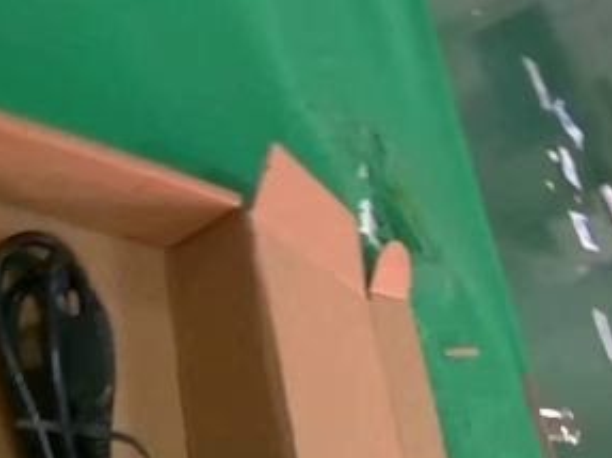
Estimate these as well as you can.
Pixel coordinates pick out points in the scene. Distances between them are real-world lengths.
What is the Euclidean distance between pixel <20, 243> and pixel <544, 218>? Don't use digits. Three hundred six centimetres.
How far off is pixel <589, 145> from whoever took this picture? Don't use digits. Three hundred ninety-eight centimetres.
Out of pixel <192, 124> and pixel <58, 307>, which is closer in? Pixel <58, 307>.
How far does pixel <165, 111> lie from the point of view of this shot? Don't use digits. Forty-four centimetres.
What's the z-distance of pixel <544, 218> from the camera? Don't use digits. Three hundred twenty-one centimetres.
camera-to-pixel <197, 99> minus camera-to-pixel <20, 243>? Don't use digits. Fifteen centimetres.
